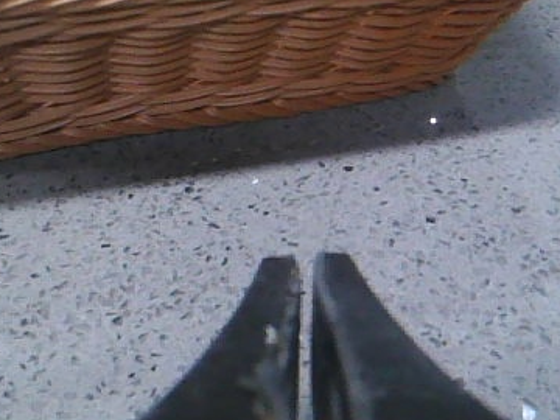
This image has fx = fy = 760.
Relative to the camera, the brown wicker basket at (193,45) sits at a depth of 189mm.
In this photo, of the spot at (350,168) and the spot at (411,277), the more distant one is the spot at (350,168).
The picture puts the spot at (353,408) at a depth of 73mm.
